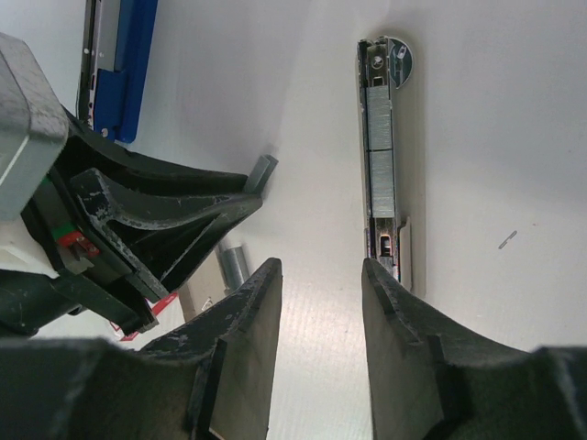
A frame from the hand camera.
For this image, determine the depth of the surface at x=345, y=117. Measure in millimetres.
approx. 230 millimetres
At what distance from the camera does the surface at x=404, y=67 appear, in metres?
approx. 0.203 metres
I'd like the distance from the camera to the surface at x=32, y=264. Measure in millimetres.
approx. 140 millimetres
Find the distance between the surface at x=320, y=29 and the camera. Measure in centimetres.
approx. 23.0 centimetres
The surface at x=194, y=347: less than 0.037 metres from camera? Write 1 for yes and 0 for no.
0
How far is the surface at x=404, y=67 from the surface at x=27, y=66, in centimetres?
approx. 16.3 centimetres
